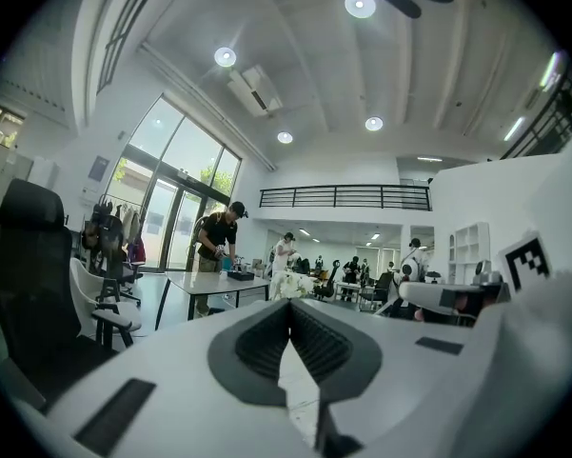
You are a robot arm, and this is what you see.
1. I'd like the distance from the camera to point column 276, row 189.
209.7 inches
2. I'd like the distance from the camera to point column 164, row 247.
113.2 inches
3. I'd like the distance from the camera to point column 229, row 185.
182.9 inches
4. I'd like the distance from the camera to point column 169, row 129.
102.3 inches
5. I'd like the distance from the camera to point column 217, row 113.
125.0 inches
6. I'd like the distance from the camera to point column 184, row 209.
130.9 inches
